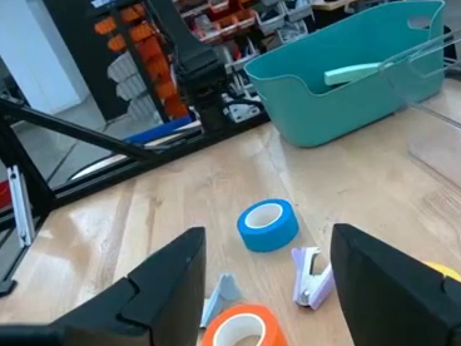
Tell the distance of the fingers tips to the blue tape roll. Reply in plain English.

The Euclidean distance from the gripper fingertips to the blue tape roll is 346 mm.

